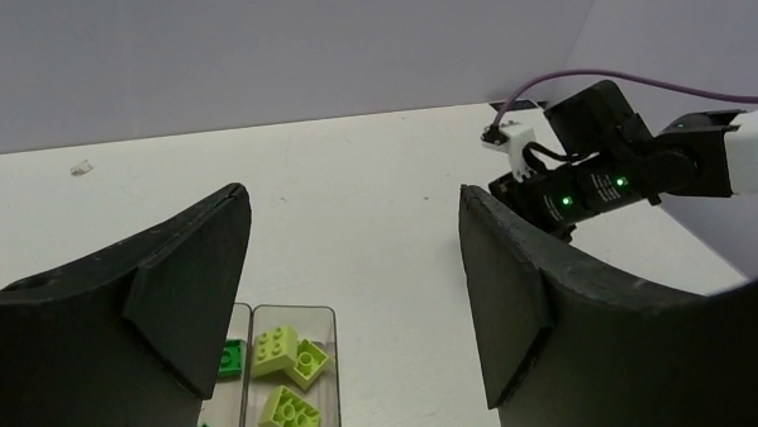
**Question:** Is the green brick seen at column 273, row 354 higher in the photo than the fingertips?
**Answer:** No

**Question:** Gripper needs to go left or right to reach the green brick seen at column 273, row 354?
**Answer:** Left

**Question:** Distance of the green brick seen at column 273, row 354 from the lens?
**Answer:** Around 454 mm

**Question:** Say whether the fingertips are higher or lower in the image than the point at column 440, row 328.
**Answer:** Higher

